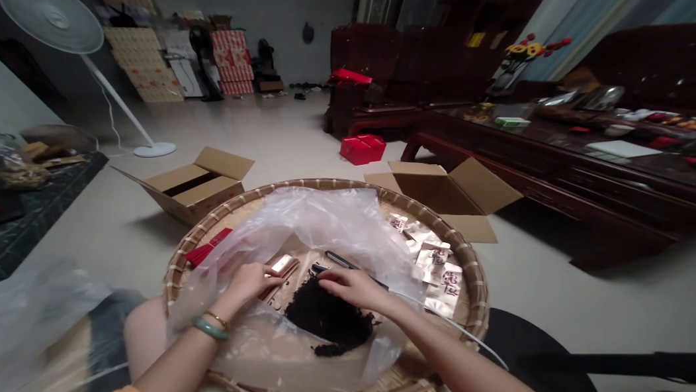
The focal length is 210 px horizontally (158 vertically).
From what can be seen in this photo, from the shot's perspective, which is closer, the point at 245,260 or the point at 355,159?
the point at 245,260

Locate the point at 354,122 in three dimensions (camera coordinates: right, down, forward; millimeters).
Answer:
(36, -833, 1879)

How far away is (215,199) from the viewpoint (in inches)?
33.01

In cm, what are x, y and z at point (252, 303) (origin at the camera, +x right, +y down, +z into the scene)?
(-18.3, 27.5, 35.6)

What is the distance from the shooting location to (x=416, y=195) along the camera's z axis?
1248mm

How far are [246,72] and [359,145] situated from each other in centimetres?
399.7

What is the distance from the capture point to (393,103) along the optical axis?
208.5 cm

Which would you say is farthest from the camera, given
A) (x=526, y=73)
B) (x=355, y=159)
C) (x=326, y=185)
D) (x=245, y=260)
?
(x=526, y=73)

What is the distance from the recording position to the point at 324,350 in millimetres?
332

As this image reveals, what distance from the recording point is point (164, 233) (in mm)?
936

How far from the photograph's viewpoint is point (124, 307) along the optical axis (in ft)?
1.55

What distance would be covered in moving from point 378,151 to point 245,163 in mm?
1168

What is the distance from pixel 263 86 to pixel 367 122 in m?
3.62

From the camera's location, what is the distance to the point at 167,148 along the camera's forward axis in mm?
1738

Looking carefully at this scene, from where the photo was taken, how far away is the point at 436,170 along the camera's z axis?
4.357 ft

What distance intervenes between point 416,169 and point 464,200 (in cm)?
39.0

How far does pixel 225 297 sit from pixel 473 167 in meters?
1.17

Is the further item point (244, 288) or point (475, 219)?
point (475, 219)

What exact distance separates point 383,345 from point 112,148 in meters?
2.70

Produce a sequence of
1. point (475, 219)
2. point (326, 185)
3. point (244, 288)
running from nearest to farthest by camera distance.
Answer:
point (244, 288)
point (326, 185)
point (475, 219)

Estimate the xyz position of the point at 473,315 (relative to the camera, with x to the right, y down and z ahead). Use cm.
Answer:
(22.3, 29.0, 40.4)

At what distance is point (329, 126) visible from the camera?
2440 millimetres
